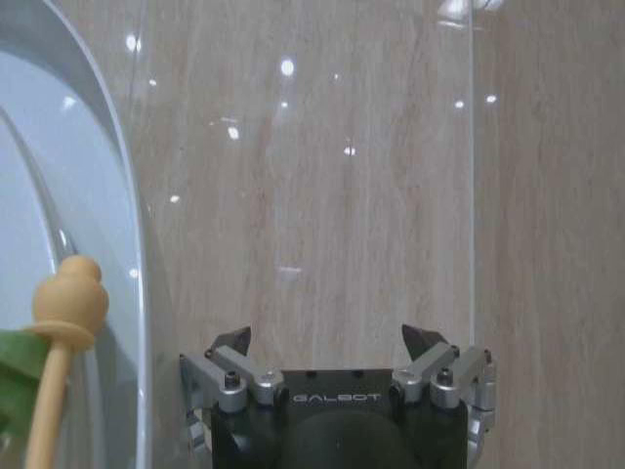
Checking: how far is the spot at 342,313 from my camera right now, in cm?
34.9

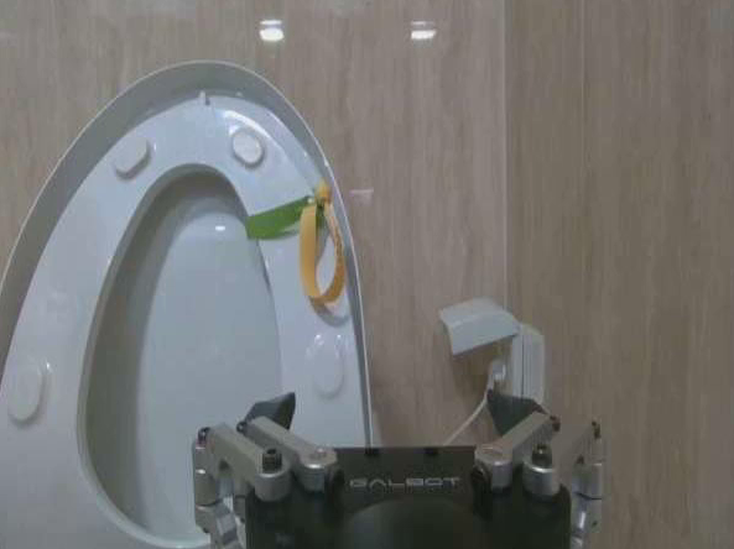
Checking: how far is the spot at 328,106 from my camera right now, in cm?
69.6

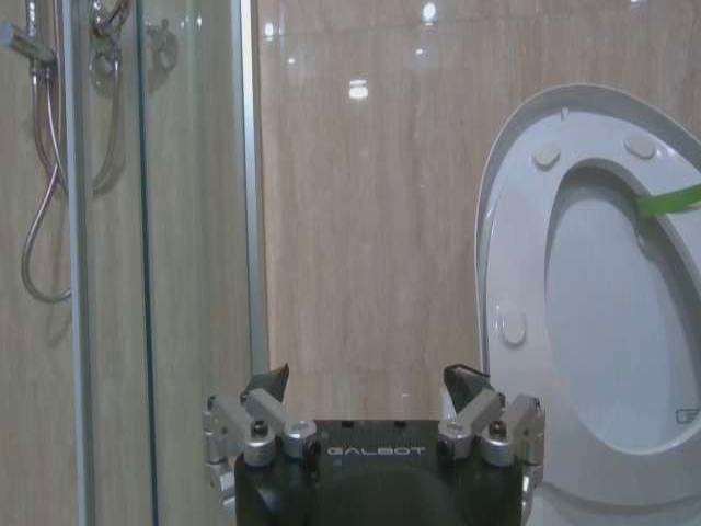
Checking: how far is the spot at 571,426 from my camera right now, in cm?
40.4

